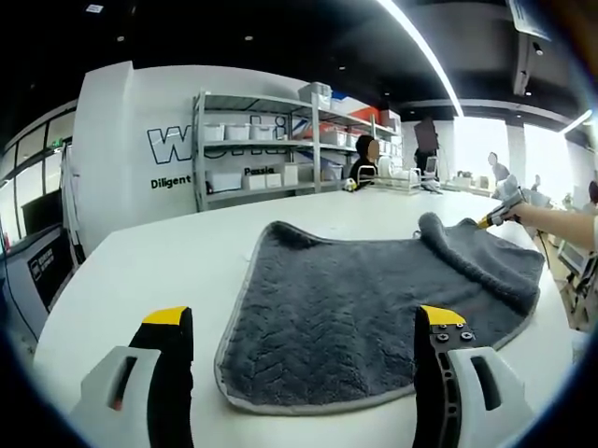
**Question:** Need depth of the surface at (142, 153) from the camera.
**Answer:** 1.70 m

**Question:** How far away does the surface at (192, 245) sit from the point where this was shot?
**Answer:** 0.44 m

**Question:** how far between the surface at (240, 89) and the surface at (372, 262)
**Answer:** 3.10 m

